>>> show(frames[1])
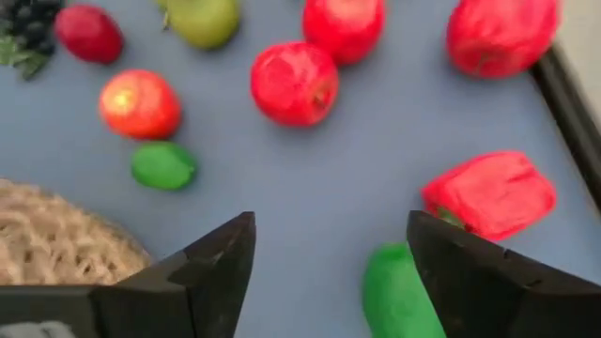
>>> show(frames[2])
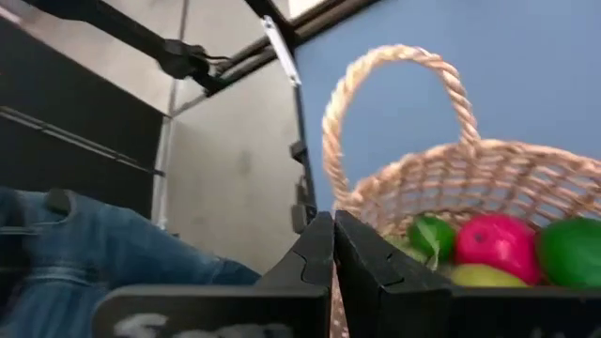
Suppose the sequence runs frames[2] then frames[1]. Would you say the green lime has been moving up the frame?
Yes
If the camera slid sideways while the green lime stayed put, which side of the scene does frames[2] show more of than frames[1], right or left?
Left
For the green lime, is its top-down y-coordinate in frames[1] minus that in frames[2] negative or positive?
Negative
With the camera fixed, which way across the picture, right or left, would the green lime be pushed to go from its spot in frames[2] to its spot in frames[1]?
Left
